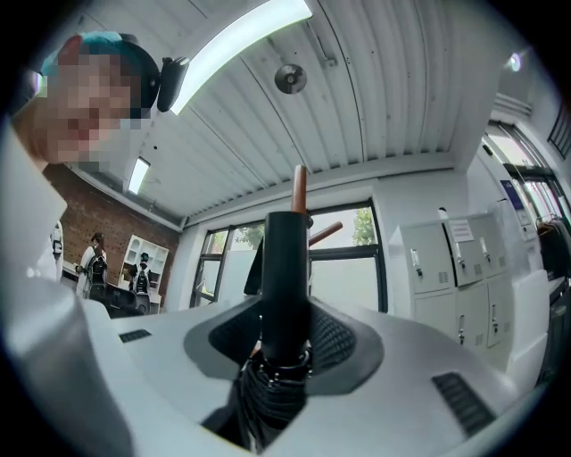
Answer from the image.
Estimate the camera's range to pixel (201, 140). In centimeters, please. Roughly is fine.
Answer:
138
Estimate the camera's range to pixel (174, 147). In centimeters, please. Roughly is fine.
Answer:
143
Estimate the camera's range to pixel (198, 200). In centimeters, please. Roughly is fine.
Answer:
263
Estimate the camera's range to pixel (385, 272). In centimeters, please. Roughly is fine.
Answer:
121
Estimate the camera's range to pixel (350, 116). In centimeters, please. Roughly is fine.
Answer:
105
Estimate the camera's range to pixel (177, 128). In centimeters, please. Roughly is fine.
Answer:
118
